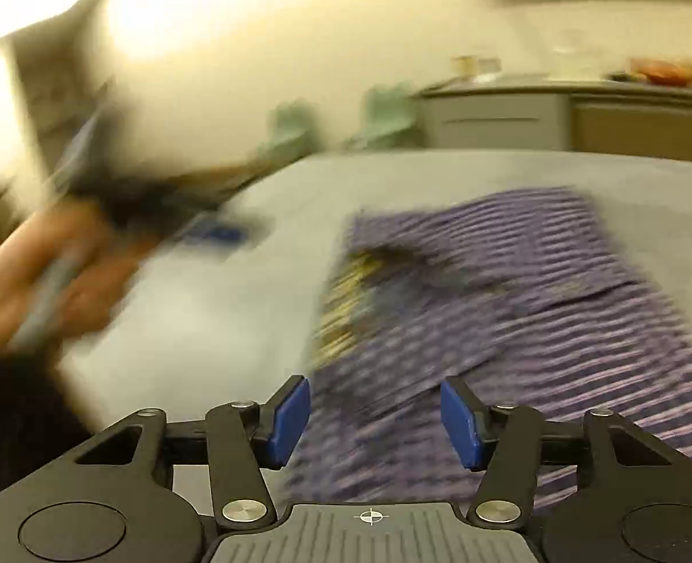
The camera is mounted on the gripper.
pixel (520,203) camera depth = 43.4 centimetres
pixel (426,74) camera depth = 177.6 centimetres
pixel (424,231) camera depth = 43.9 centimetres
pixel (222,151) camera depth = 294.4 centimetres
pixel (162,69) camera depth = 284.2 centimetres
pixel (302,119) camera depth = 233.6 centimetres
